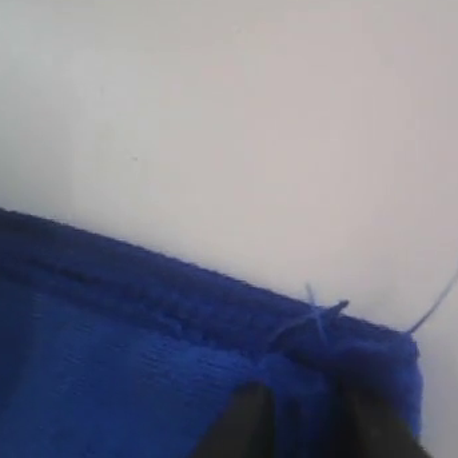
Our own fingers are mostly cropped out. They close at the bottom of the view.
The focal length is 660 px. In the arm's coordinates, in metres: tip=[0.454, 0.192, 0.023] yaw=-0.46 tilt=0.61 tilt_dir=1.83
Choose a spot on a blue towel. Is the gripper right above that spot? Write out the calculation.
Blue towel: pixel (83, 411)
Going straight down, the gripper lands at: (304, 435)
Gap right in the picture ≈ -0.051 m
Gap up in the picture ≈ 0.001 m
Picture right, in the arm's axes = (cos(yaw), sin(yaw)) = (cos(-0.46), sin(-0.46)) = (0.896, -0.444)
Picture up, in the arm's axes = (-sin(yaw), cos(yaw)) = (0.444, 0.896)
Move = gap right × picture right + gap up × picture up = -0.051 × (0.896, -0.444) + 0.001 × (0.444, 0.896) = (-0.045, 0.024) m
New position = tip + move = (0.454, 0.192) + (-0.045, 0.024) = (0.409, 0.216) m
Length of the move = √((-0.045)² + 0.024²) = 0.051 m
Lined up (within 0.02 m)? 0.051 ≥ 0.02, so no
